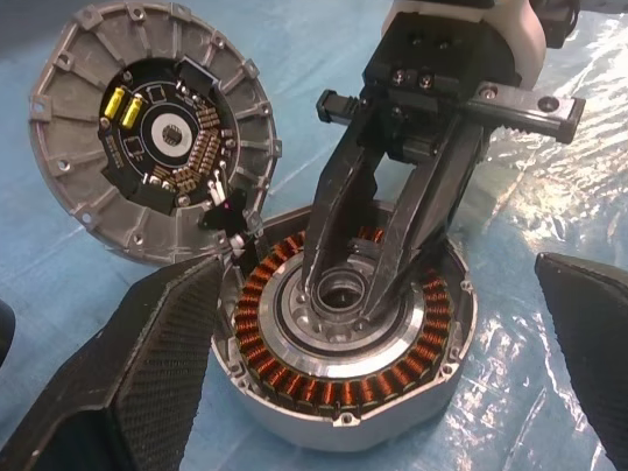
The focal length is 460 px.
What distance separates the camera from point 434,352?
147mm

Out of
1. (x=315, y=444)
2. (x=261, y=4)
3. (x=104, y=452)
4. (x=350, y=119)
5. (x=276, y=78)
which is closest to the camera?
(x=104, y=452)

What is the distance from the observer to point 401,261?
14.8cm

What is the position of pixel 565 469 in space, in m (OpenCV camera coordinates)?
(0.082, 0.076, 0.145)

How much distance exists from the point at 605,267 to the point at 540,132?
0.256 ft

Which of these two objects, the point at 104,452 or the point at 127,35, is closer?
the point at 104,452

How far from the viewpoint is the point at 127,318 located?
0.072 m

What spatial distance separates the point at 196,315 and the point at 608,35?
40.3 centimetres

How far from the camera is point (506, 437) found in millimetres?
154

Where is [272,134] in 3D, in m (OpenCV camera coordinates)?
(-0.017, -0.041, 0.189)

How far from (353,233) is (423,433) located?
0.246ft

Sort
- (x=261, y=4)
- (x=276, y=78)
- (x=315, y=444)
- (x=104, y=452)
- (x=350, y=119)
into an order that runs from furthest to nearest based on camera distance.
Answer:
(x=261, y=4)
(x=276, y=78)
(x=350, y=119)
(x=315, y=444)
(x=104, y=452)

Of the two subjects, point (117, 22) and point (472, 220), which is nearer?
point (117, 22)

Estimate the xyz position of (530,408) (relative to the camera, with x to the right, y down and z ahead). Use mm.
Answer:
(77, 62, 160)

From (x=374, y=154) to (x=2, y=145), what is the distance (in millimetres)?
257

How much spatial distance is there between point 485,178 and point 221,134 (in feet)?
0.482

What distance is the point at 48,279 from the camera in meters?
0.213

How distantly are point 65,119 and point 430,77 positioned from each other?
116mm

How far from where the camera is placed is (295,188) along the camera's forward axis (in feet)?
0.807

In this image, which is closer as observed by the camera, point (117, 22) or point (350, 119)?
point (117, 22)

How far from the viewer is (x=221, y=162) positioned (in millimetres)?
179

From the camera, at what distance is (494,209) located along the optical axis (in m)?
0.232

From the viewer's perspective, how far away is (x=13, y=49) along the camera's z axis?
41.9 cm
